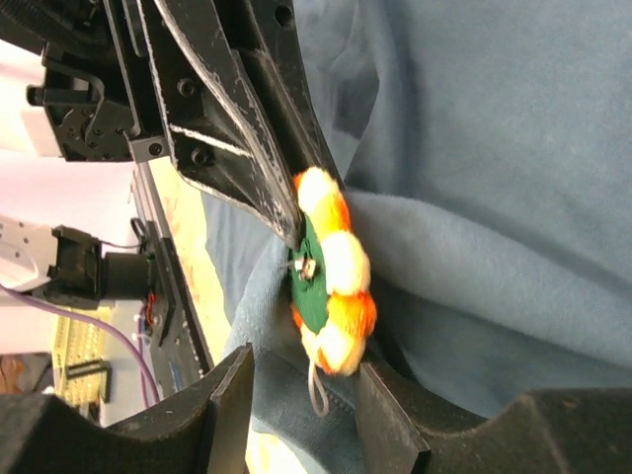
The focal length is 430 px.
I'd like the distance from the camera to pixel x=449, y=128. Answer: approximately 6.6 inches
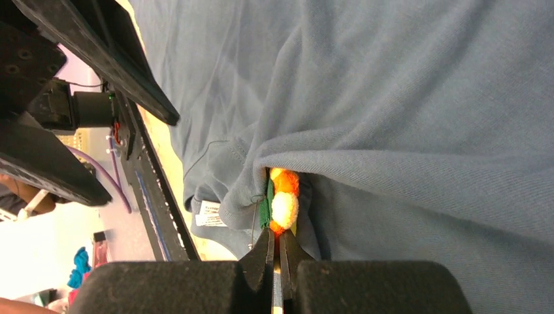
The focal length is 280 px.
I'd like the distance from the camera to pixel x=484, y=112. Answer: approximately 3.9 inches
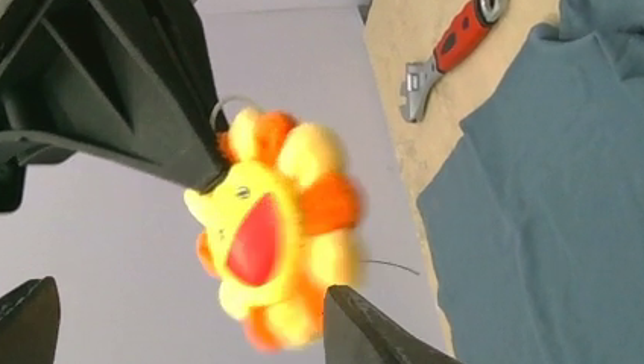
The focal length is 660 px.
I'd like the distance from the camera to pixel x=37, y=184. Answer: approximately 30.6 inches
